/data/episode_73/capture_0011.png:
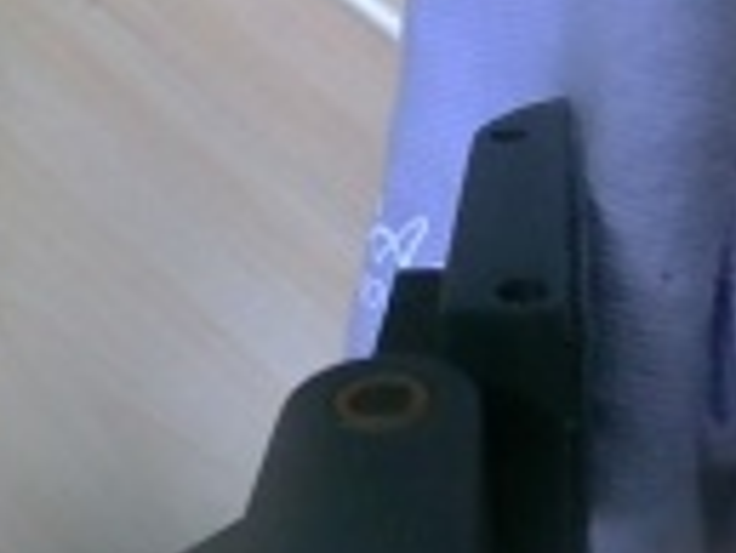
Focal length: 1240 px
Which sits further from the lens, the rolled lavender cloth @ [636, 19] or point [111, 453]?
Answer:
Point [111, 453].
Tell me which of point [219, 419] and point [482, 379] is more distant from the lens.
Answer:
Point [219, 419].
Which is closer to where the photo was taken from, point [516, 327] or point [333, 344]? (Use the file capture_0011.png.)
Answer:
Point [516, 327].
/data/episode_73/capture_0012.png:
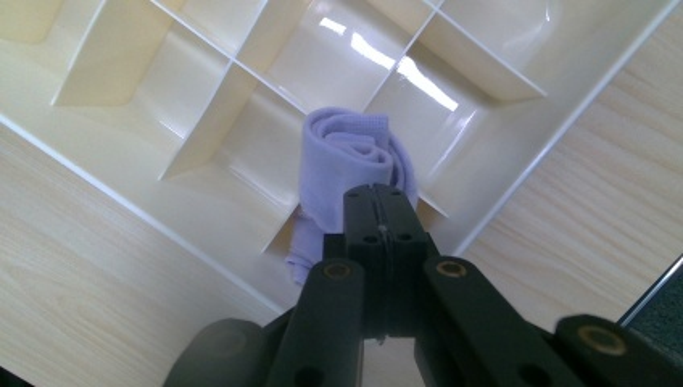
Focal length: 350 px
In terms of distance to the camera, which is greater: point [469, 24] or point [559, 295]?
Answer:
Point [559, 295].
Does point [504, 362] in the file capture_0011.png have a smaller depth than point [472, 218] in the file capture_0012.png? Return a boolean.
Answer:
True
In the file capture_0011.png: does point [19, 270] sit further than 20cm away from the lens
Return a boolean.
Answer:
True
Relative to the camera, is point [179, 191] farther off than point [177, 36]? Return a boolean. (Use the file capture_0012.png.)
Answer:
False
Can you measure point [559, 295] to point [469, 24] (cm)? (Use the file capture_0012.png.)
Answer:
Around 16.5cm.
